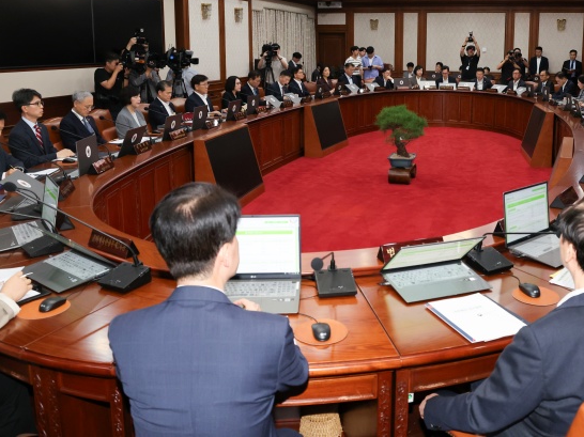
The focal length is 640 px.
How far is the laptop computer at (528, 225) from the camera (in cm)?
285.0
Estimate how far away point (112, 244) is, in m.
2.706
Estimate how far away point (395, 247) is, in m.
2.535
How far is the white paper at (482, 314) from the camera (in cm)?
214.1
